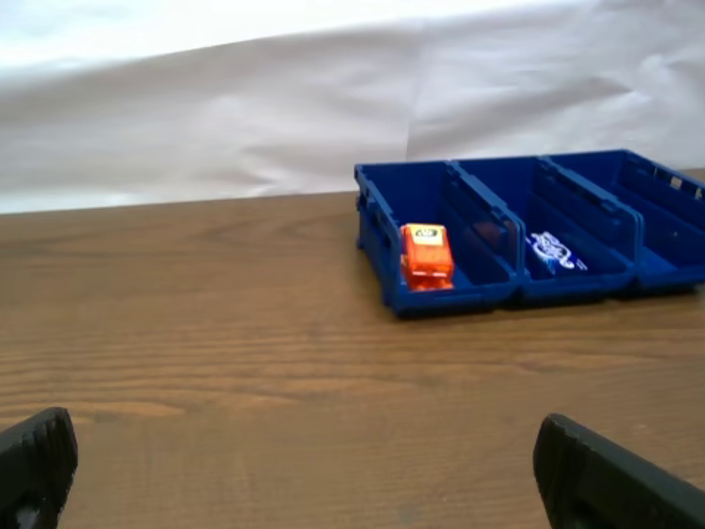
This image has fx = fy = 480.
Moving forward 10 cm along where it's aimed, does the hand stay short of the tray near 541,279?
yes

